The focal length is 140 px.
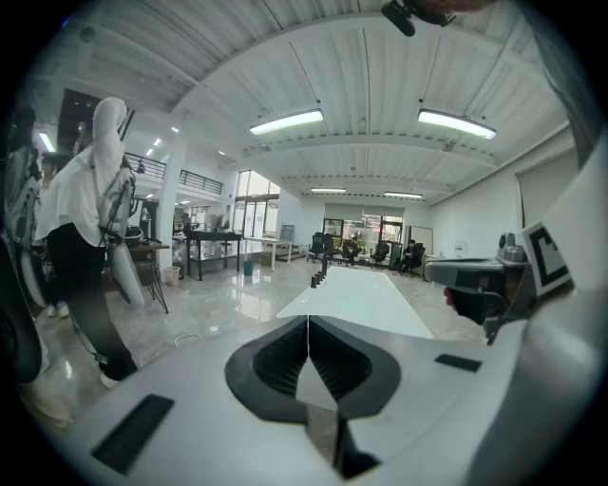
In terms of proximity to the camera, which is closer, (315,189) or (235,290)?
(235,290)

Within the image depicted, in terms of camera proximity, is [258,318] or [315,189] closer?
[258,318]

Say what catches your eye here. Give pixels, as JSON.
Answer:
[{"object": "white ribbed ceiling", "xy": [361, 76]}]

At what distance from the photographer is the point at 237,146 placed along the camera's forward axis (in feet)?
9.334

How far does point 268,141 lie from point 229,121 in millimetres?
934

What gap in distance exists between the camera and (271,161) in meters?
3.638

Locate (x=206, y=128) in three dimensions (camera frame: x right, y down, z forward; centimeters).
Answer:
(-194.9, -226.4, 200.4)

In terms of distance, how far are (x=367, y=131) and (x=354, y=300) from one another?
2727mm

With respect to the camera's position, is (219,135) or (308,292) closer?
(308,292)

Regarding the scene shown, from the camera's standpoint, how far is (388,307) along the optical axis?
83.8 cm

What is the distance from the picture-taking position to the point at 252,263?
9.976ft

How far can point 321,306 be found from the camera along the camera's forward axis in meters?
0.831

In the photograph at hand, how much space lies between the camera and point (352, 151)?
2770 mm

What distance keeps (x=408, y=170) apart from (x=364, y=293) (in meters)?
3.742

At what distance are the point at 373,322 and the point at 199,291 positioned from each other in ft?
7.586

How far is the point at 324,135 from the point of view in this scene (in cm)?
236.6

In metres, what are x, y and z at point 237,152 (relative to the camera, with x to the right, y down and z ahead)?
(-1.665, -2.241, 2.945)

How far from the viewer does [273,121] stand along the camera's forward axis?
5.653ft
